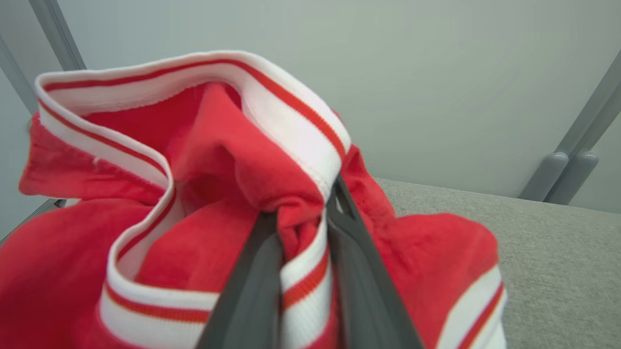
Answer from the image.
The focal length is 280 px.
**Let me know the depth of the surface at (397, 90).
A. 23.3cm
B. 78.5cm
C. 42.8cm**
C

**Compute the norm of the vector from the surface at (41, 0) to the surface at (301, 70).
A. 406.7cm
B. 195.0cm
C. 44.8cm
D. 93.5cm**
C

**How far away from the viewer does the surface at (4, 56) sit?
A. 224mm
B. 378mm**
B

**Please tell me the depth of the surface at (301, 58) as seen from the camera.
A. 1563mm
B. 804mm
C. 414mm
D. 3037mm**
C

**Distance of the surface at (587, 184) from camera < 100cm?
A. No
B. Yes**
B

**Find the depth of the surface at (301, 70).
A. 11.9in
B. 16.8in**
B

